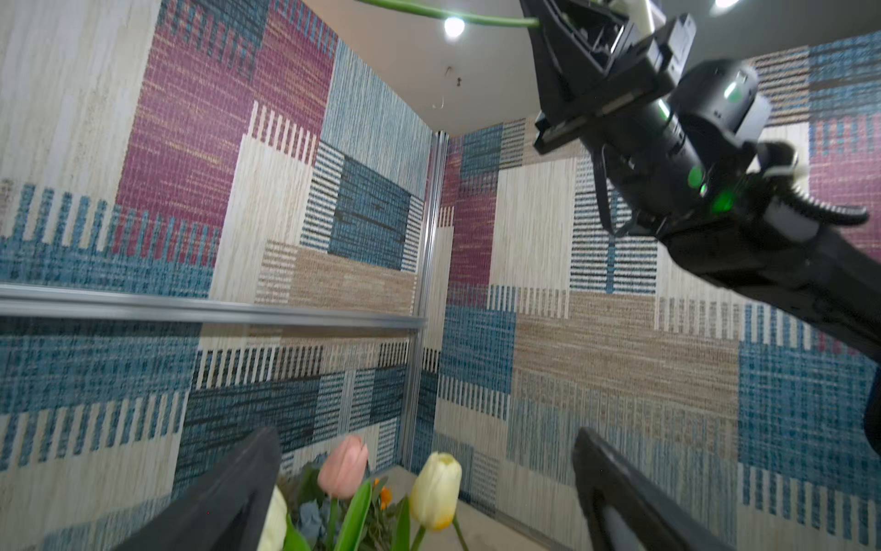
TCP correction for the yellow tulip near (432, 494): Right: 0.5 cm, down: 13.6 cm
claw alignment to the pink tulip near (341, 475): Left: 6.7 cm, down: 15.7 cm
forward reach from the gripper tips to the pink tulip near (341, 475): 8.4 cm
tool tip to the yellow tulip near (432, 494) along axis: 6.0 cm
